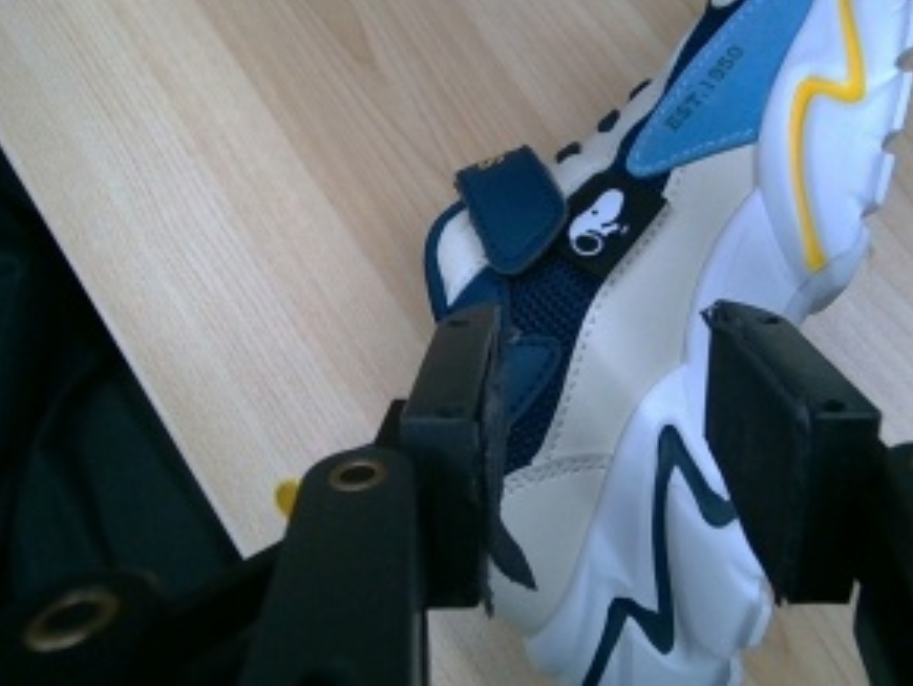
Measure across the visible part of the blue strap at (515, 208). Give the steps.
True size: about 2.0 cm
Edge pixels: (477, 226), (558, 190)
Size in the image = sqrt((558 - 477)^2 + (226 - 190)^2) = 89 px
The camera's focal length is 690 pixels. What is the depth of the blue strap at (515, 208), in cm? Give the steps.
Depth = focal length * true size / size in the image = 690 * 2.0 / 89 = 15.5 cm
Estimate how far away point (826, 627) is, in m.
0.205
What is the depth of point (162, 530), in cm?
27.8
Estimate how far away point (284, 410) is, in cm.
21.7
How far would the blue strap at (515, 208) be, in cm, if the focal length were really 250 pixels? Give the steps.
Depth = focal length * true size / size in the image = 250 * 2.0 / 89 = 5.6 cm
